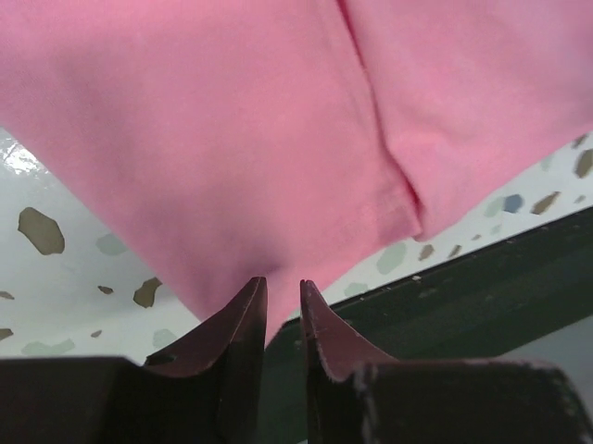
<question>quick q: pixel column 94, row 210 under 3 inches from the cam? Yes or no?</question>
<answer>No.</answer>
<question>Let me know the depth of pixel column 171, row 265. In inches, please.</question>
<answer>6.0 inches.</answer>
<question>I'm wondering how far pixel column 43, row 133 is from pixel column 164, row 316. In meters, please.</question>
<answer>0.091 meters.</answer>
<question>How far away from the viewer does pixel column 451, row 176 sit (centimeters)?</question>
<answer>16.3 centimeters.</answer>
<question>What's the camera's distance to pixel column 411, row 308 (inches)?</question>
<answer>8.6 inches.</answer>
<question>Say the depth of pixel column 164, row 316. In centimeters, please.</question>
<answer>16.8 centimeters.</answer>
